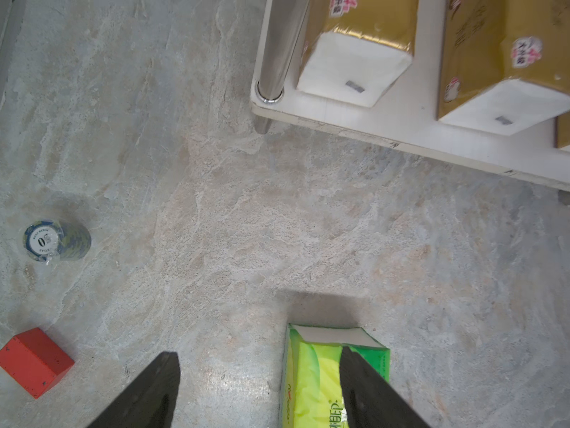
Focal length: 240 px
Question: Depth of the surface at (140, 91) from the viewer? Measure in cm. Roughly is fine.
Answer: 29

Question: I'd like to know the distance between the surface at (252, 66) and the surface at (482, 96). Measure in cm. Roughly is fine.
Answer: 25

Question: Guess how far the surface at (187, 391) is from the lens. Measure in cm. Roughly is fine.
Answer: 26

Question: How much depth separates the surface at (107, 176) from the surface at (252, 66)? Measure in cm. Roughly is fine.
Answer: 5

